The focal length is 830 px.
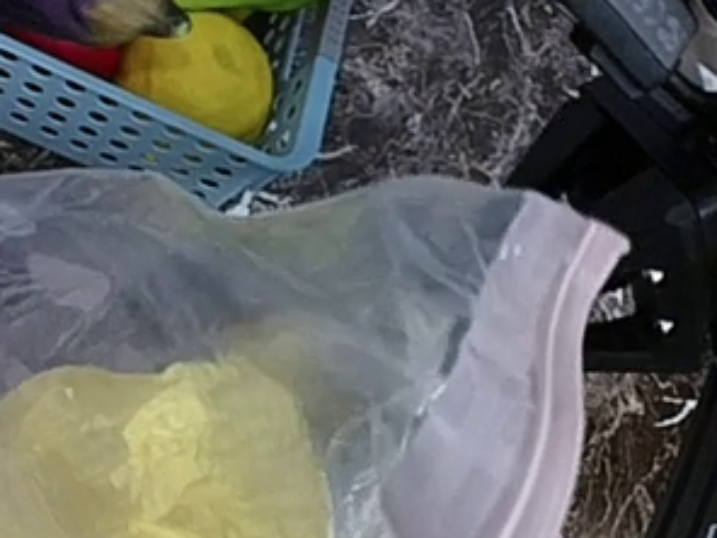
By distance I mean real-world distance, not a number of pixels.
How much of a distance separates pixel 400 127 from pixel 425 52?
2.64 inches

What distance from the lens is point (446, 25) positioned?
547 millimetres

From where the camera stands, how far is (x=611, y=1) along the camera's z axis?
0.544ft

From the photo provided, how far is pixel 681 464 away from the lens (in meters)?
0.545

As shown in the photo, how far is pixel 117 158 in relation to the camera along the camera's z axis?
357mm

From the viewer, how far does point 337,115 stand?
18.54 inches

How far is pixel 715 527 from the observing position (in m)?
0.545

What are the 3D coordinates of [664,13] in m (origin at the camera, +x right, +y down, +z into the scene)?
(0.069, -0.057, 0.172)

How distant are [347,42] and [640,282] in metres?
0.324

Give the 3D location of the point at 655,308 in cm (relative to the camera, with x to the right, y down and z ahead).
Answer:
(8.1, 1.2, 21.7)

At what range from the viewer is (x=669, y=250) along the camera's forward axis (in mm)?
198

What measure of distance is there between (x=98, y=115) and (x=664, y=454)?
42.5 centimetres

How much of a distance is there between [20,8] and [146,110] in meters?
0.066

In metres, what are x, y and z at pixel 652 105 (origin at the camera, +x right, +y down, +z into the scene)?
(0.080, -0.044, 0.214)

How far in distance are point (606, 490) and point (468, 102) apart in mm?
267

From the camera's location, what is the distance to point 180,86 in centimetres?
33.4

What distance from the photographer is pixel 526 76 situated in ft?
1.901

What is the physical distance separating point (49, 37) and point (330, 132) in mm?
215
